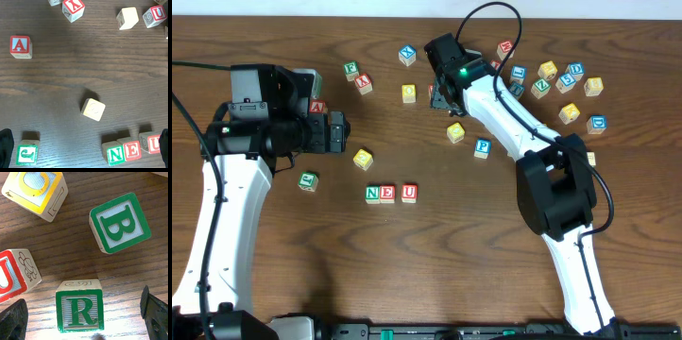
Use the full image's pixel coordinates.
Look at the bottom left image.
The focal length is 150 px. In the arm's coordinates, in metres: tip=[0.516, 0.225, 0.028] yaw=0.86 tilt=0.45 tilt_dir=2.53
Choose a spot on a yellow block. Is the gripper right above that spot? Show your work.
Yellow block: pixel (35, 190)
Where the gripper would land: (81, 310)
Offset right in the image ≈ -0.028 m
Offset up in the image ≈ 0.074 m
Image right, in the arm's axes = (cos(yaw), sin(yaw)) = (cos(0.86), sin(0.86)) = (0.652, 0.758)
Image up, in the arm's axes = (-sin(yaw), cos(yaw)) = (-0.758, 0.652)
Move = offset right · image right + offset up · image up = -0.028 · (0.652, 0.758) + 0.074 · (-0.758, 0.652) = (-0.074, 0.027) m
Target = tip + move = (0.516, 0.225) + (-0.074, 0.027) = (0.442, 0.252) m
Distance to move = √((-0.074)² + 0.027²) = 0.079 m
Lined up (within 0.02 m)? 0.079 ≥ 0.02, so no
